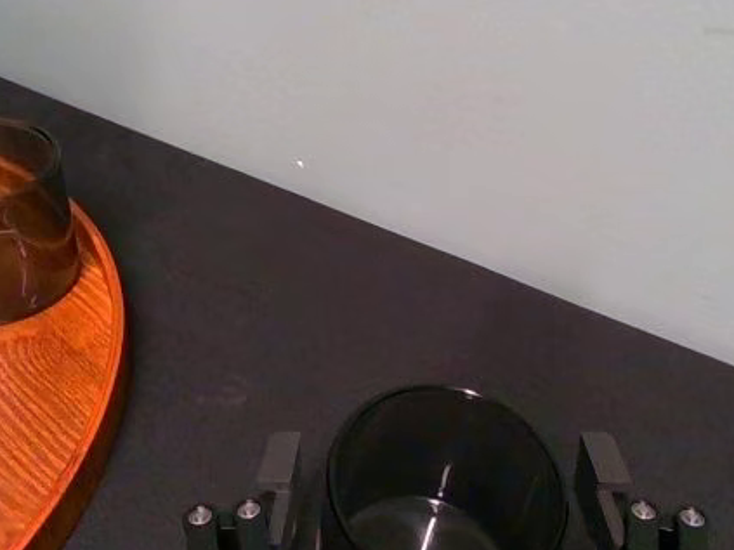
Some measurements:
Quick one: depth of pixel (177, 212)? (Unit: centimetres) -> 37.5 cm
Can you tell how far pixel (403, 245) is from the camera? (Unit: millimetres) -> 374 mm
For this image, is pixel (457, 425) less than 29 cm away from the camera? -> yes
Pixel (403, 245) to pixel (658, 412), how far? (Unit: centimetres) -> 15.5 cm
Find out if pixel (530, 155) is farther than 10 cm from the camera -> yes
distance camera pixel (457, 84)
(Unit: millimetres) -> 328 mm
